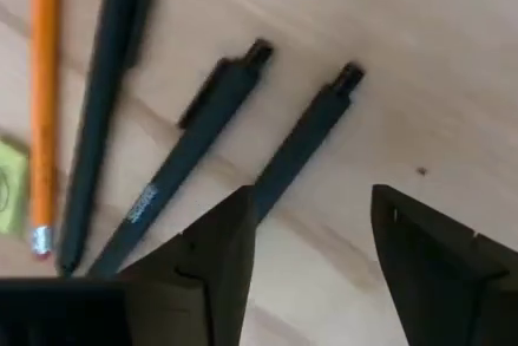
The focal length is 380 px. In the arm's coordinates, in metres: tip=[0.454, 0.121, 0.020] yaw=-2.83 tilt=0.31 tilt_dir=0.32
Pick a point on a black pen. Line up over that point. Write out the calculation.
Black pen: at (329, 104)
Spot straight below the gripper: (321, 175)
Gap right in the image: about 0.002 m
Gap up in the image: about 0.026 m
Image right, in the arm's axes = (cos(yaw), sin(yaw)) = (cos(-2.83), sin(-2.83)) = (-0.952, -0.307)
Image up, in the arm's axes = (-sin(yaw), cos(yaw)) = (0.307, -0.952)
Move = gap right * image right + gap up * image up = 0.002 * (-0.952, -0.307) + 0.026 * (0.307, -0.952) = (0.006, -0.025) m
Target = tip + move = (0.454, 0.121) + (0.006, -0.025) = (0.460, 0.096) m
Distance to move = sqrt(0.006^2 + (-0.025)^2) = 0.026 m
Lined up already (within 0.02 m)? 0.026 >= 0.02, so no
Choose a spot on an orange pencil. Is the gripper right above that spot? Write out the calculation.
Orange pencil: at (44, 191)
Spot straight below the gripper: (321, 175)
Gap right in the image: about -0.110 m
Gap up in the image: about -0.019 m
Image right, in the arm's axes = (cos(yaw), sin(yaw)) = (cos(-2.83), sin(-2.83)) = (-0.952, -0.307)
Image up, in the arm's axes = (-sin(yaw), cos(yaw)) = (0.307, -0.952)
Move = gap right * image right + gap up * image up = -0.110 * (-0.952, -0.307) + (-0.019) * (0.307, -0.952) = (0.099, 0.052) m
Target = tip + move = (0.454, 0.121) + (0.099, 0.052) = (0.553, 0.173) m
Distance to move = sqrt(0.099^2 + 0.052^2) = 0.112 m
Lined up (within 0.02 m)? 0.112 >= 0.02, so no
